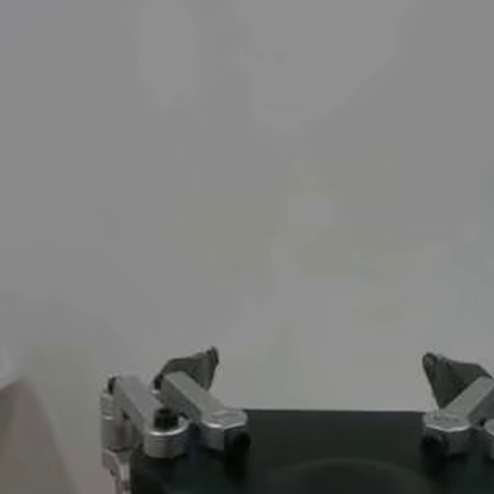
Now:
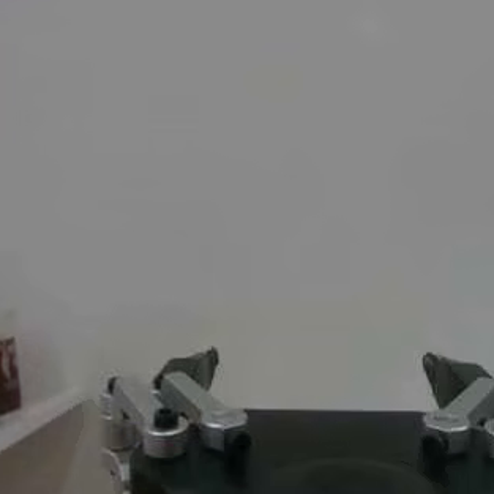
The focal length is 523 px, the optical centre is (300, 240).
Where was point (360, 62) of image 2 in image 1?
[301, 34]
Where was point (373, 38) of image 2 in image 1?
[314, 10]
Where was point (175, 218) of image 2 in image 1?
[110, 192]
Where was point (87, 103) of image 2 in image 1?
[13, 69]
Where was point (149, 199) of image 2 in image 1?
[81, 172]
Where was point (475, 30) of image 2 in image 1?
[416, 5]
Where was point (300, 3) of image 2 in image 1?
out of view
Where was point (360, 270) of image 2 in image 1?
[300, 246]
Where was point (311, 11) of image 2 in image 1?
out of view
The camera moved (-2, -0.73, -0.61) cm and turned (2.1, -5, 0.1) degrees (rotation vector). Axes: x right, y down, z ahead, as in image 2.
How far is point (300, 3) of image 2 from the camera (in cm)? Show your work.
In image 1: out of view, so can't triangulate
Estimated depth ≈ 68.6 cm
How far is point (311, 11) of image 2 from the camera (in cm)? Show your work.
In image 1: out of view, so can't triangulate
Estimated depth ≈ 68.5 cm
